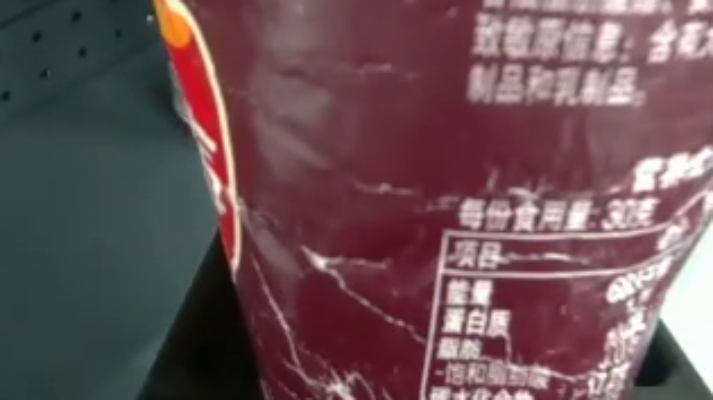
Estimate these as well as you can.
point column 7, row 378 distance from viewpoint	30.4 centimeters
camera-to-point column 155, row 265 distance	35.4 centimeters
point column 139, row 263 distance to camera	35.3 centimeters
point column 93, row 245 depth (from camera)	35.4 centimeters
